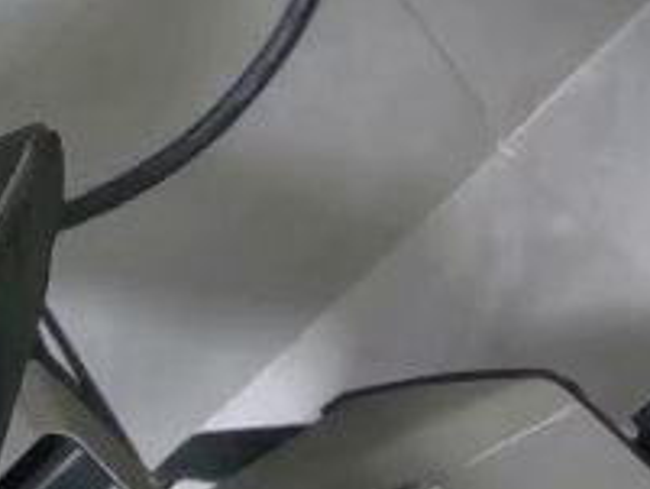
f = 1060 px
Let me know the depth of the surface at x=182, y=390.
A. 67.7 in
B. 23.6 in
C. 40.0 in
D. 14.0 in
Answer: C. 40.0 in
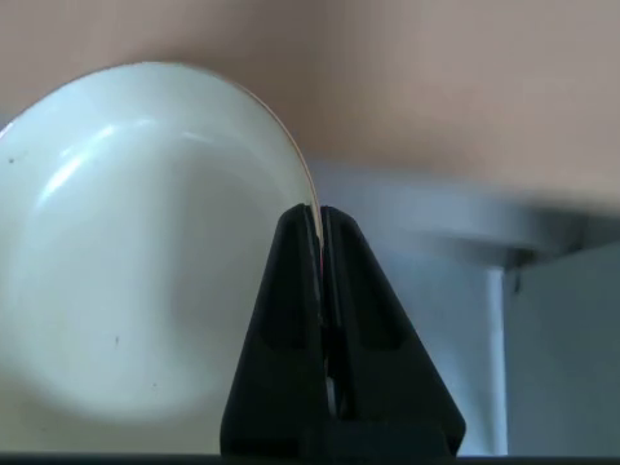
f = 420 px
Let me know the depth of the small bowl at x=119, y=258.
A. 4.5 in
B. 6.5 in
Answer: B. 6.5 in
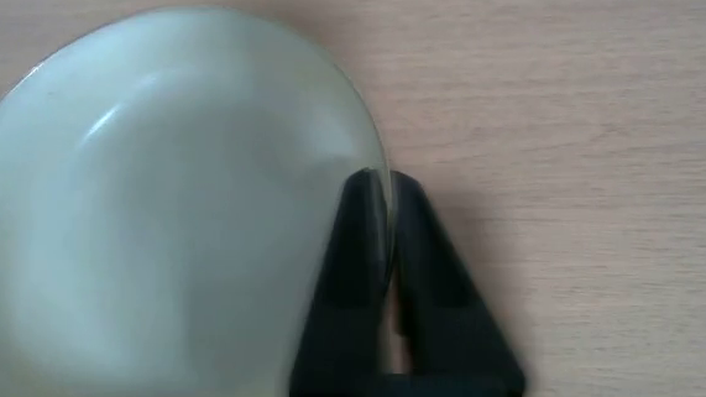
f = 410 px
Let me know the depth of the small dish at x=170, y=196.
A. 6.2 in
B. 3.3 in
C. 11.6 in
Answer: A. 6.2 in
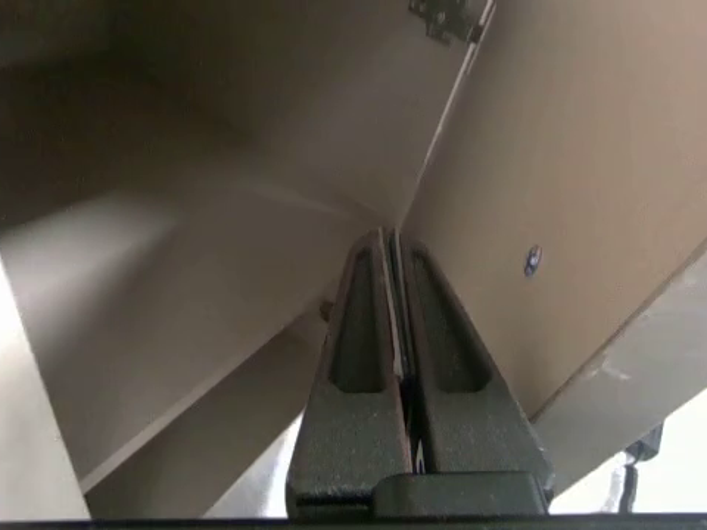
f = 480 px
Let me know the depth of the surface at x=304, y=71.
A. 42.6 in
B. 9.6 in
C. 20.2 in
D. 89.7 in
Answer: C. 20.2 in
